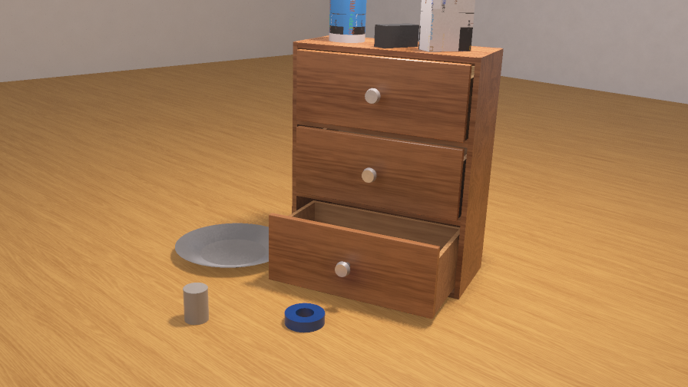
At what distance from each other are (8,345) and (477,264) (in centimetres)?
85.7

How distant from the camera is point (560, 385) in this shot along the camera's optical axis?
1.028 m

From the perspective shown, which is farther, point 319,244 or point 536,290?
point 536,290

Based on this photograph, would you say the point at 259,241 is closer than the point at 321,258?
No

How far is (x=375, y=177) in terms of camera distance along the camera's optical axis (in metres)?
1.246

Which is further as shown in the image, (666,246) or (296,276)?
(666,246)

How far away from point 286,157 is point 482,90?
1070mm

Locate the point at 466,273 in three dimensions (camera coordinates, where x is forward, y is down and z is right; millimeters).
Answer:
(1306, 152, 233)

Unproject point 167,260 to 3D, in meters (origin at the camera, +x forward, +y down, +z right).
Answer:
(1.406, 0.137, -0.362)

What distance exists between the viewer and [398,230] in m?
1.354

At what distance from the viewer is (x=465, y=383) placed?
1.024 metres

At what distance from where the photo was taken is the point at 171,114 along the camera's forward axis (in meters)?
2.705

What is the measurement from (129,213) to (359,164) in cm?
67.1

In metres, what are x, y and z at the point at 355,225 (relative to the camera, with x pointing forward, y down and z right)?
(1.393, 0.065, 0.024)

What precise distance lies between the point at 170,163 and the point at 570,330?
131.3 cm

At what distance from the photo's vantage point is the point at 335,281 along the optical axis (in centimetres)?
124.9

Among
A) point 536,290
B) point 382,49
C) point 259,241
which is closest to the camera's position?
point 382,49

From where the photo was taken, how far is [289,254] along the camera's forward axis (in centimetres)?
127.6

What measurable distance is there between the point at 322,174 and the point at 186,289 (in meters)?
0.339

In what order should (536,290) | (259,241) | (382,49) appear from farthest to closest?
(259,241), (536,290), (382,49)

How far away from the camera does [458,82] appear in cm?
115.5

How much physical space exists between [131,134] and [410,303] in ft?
4.973

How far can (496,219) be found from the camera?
1.691 meters
